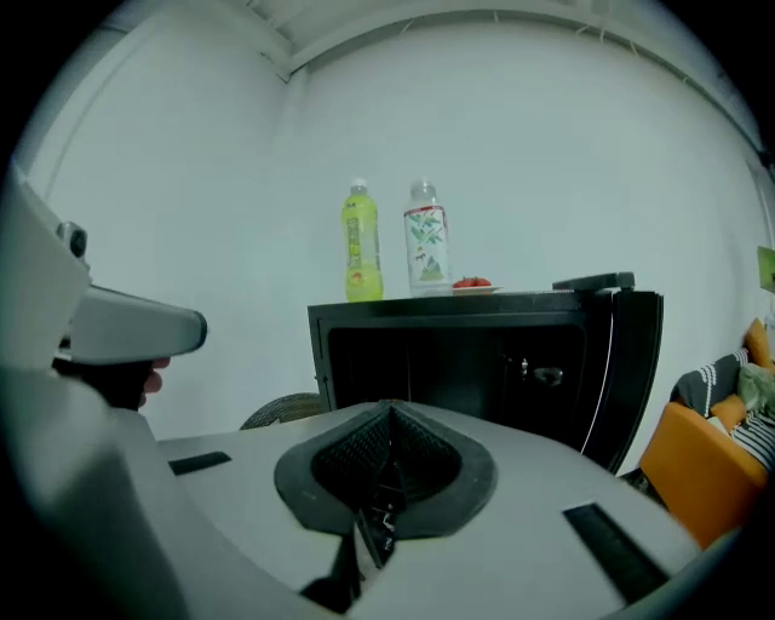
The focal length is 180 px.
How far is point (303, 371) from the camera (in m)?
0.794
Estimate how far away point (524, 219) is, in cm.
45.1
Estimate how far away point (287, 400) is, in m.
0.751
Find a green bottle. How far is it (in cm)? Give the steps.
Location: (359, 212)
Endpoints: (345, 240), (376, 239)
Apparent span = sqrt((376 - 345)^2 + (240 - 239)^2) = 31 px
Physical span: about 5.1 cm
Distance = focal length * physical span / apparent span = 180 * 5.1 / 31 = 29.6 cm
